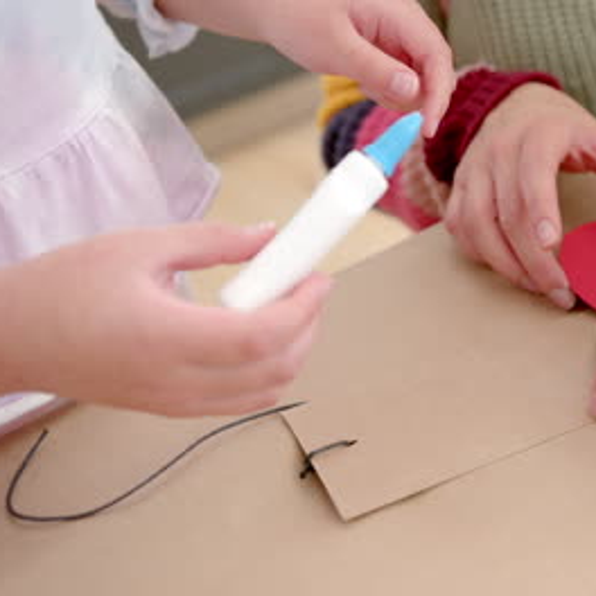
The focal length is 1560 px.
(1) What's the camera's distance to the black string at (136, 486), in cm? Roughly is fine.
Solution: The z-distance from the camera to the black string at (136, 486) is 75cm.
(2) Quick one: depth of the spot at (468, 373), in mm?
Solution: The range from the camera to the spot at (468, 373) is 780mm.
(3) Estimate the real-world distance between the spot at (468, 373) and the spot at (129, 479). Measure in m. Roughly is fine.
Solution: The spot at (468, 373) and the spot at (129, 479) sit about 0.17m from each other.
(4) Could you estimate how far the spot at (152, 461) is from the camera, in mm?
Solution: The spot at (152, 461) appears at a camera distance of 759mm.
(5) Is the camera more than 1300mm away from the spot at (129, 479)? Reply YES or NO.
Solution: NO
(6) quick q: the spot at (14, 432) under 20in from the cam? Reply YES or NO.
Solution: NO
